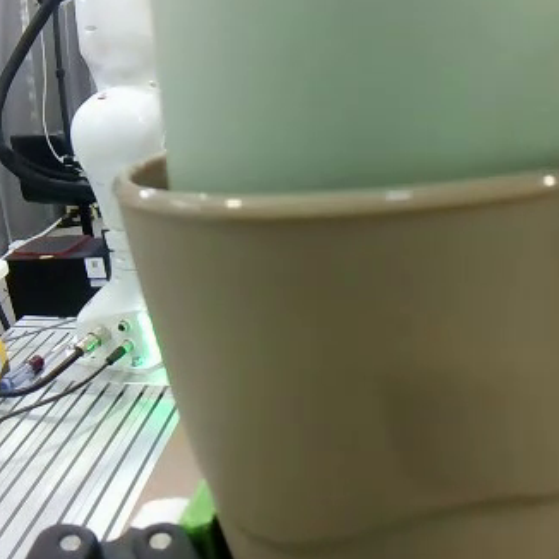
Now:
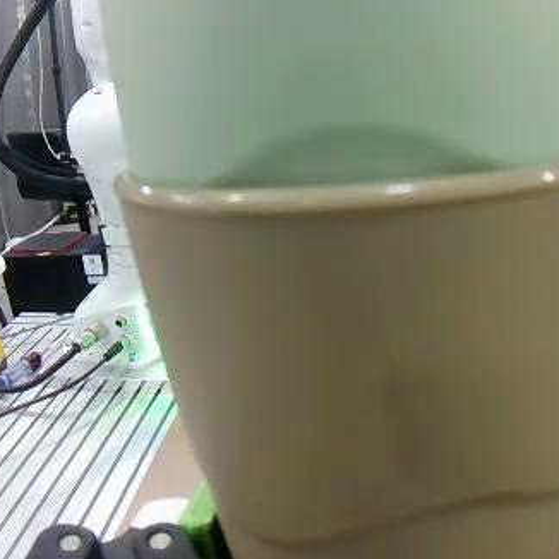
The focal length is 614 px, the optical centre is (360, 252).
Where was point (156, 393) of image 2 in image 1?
[159, 398]
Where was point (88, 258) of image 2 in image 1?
[90, 261]
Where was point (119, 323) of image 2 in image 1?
[122, 327]
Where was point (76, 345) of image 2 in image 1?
[78, 349]
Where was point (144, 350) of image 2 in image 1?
[147, 355]
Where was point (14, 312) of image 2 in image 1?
[17, 316]
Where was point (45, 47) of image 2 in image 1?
[49, 50]
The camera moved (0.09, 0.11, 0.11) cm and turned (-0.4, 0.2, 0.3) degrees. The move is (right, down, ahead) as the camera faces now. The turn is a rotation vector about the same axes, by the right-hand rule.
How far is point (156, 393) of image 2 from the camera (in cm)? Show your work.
Same point in image 1: (159, 398)
Lens distortion: too large to triangulate
Estimated depth ≈ 78.2 cm
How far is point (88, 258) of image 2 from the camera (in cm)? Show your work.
Same point in image 1: (90, 261)
Lens distortion: too large to triangulate
Estimated depth ≈ 219.8 cm
